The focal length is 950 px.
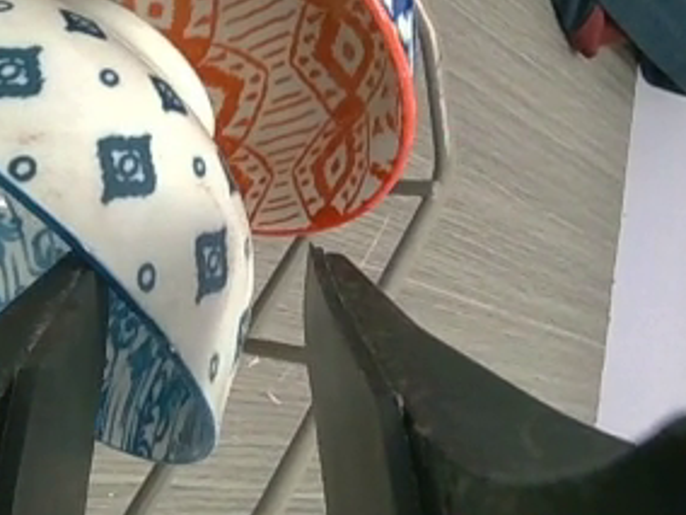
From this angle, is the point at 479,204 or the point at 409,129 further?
the point at 479,204

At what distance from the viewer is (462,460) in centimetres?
6.9

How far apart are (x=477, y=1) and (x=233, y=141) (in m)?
0.23

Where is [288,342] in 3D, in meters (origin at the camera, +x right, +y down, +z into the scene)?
(-0.020, 0.030, 0.352)

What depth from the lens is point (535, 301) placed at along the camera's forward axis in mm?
504

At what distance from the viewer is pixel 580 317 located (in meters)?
0.55

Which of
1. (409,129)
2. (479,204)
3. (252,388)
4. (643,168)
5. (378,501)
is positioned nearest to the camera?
(378,501)

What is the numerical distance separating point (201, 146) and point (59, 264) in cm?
3.5

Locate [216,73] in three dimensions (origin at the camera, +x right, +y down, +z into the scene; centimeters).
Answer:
(-3.5, -5.0, 25.5)

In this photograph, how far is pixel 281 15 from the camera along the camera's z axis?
24.1 centimetres

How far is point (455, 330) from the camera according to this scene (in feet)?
1.46

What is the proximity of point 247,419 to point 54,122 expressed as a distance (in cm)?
21.9

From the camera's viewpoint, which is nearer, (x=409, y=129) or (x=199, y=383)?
(x=199, y=383)

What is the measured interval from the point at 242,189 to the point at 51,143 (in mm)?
117

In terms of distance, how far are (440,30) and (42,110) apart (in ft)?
1.03

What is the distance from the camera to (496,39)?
1.514ft

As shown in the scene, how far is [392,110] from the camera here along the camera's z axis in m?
0.20

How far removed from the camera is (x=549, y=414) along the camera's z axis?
0.09m

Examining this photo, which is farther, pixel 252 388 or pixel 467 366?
pixel 252 388

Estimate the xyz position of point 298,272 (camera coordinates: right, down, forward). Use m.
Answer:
(-0.017, 0.005, 0.354)

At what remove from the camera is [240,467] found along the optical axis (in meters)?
0.34

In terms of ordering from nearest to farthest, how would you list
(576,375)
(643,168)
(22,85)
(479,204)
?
(22,85) < (479,204) < (576,375) < (643,168)

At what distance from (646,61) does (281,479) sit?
0.44 meters
